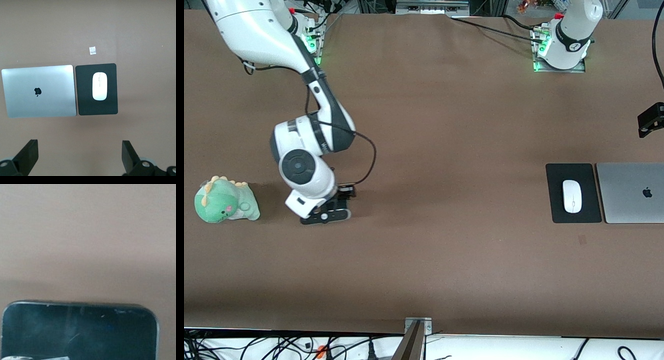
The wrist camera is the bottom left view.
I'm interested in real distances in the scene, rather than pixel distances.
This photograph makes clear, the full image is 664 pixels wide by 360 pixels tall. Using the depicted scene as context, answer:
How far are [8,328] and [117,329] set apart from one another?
5.2 centimetres

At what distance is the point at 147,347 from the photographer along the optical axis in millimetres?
136

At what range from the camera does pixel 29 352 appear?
0.14 meters

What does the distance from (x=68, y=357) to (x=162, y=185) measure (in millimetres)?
140

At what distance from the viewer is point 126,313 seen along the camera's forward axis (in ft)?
0.45

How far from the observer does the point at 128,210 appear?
8.50 inches

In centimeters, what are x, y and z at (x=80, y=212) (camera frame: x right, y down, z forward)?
(-0.5, -4.2, 21.5)

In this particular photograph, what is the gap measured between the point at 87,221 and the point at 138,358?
113 millimetres

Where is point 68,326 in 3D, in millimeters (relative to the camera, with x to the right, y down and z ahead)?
(-9, 25, 140)

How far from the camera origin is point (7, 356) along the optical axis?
0.464 ft

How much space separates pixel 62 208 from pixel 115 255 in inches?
1.98

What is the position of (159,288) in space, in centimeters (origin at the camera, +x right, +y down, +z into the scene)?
(5.4, 1.3, 22.5)

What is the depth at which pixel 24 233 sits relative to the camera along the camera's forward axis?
0.22m

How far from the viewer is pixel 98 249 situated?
0.720 ft

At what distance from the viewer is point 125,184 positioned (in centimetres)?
21.3

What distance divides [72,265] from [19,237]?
42 millimetres

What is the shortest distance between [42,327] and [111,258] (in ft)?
0.32

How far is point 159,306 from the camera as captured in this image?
0.745 ft
